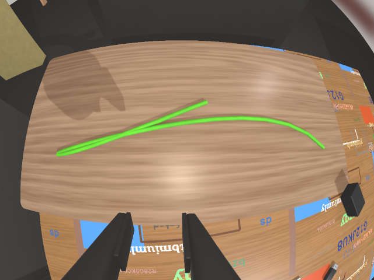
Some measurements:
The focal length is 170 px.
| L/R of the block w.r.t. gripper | right |
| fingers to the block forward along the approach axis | 1.7 inches |
